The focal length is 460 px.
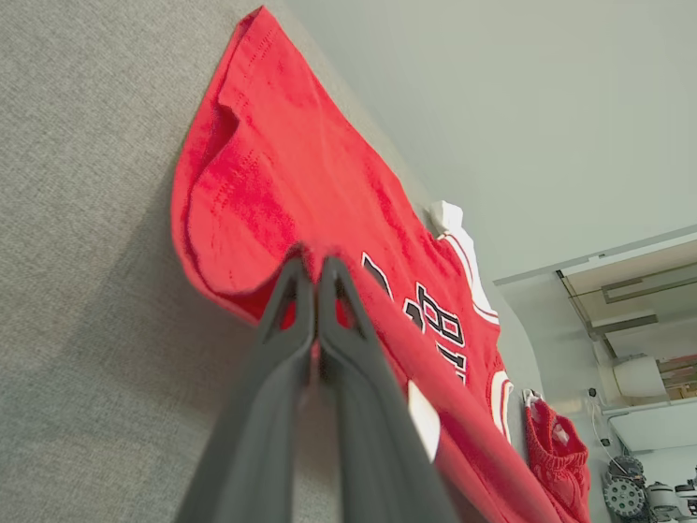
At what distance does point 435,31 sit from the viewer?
0.686 m

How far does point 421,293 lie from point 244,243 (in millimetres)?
195

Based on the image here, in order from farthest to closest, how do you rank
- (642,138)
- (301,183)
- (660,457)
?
1. (660,457)
2. (642,138)
3. (301,183)

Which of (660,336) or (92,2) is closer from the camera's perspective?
(92,2)

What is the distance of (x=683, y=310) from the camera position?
4.214 meters

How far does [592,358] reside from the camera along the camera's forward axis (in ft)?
14.151

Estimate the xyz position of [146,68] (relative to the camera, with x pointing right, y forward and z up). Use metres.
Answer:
(-0.097, 0.208, 0.093)

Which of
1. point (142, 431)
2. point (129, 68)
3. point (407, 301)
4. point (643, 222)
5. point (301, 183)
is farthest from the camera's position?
point (643, 222)

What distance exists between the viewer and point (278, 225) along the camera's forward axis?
0.813ft

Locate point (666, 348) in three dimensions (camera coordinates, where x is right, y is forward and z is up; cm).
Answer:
(290.3, 442.4, -79.7)

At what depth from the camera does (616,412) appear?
3.644 meters

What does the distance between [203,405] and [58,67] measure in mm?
153

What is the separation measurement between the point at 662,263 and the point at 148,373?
4.582 metres

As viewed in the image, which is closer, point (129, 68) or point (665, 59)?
point (129, 68)

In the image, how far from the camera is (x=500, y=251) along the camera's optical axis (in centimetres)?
103.9

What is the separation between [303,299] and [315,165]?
0.227 m

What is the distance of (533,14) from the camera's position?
0.657 meters

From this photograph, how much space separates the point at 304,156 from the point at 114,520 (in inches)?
8.61

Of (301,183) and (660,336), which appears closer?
(301,183)

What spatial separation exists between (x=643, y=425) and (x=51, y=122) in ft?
14.340

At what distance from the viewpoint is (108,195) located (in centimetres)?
17.4

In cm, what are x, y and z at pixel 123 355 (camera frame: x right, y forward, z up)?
(-8.6, 16.8, -3.6)

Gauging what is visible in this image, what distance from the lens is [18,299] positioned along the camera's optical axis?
0.465ft
